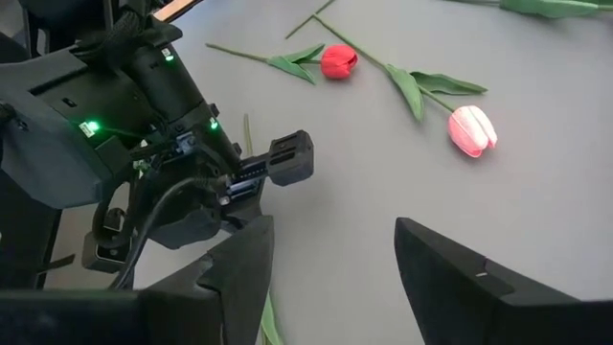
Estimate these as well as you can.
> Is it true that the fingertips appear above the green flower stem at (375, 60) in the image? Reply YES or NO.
NO
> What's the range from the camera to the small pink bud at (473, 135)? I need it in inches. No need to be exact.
approx. 10 inches
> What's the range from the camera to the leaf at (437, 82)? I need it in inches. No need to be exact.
approx. 13 inches
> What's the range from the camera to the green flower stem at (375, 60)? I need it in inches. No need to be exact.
approx. 15 inches
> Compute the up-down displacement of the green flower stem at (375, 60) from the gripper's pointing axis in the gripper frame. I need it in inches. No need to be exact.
2 inches up
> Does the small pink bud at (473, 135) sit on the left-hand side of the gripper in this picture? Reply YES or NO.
NO
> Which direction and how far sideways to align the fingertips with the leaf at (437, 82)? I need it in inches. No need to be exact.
5 inches right
